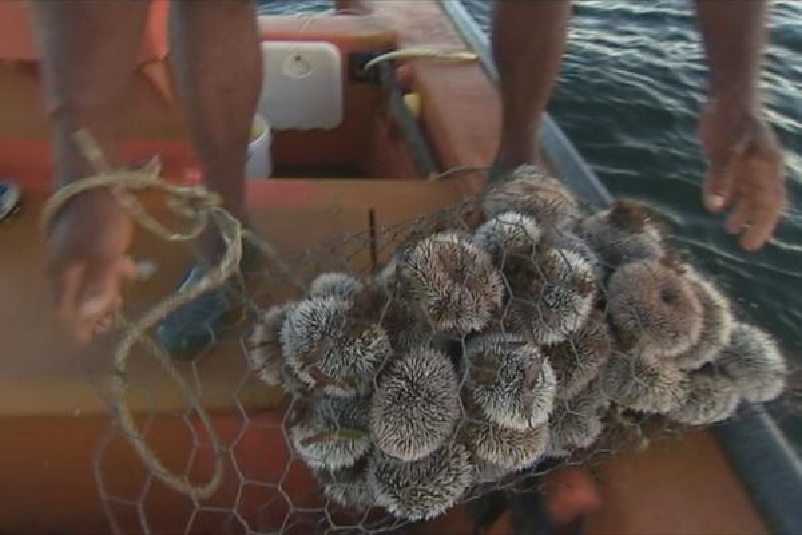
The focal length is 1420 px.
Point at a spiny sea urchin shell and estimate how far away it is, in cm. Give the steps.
Position in the image: (415, 405)
Endpoints: (396, 456), (435, 351)
Size in pixels = √((435 - 396)² + (456 - 351)²) = 112 px
Real size ≈ 11.6 cm
Depth = focal length · real size / size in pixels = 1420 · 11.6 / 112 = 147.1 cm
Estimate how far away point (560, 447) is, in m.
1.529
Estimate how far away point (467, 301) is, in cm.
150.7
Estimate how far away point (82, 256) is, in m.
1.395
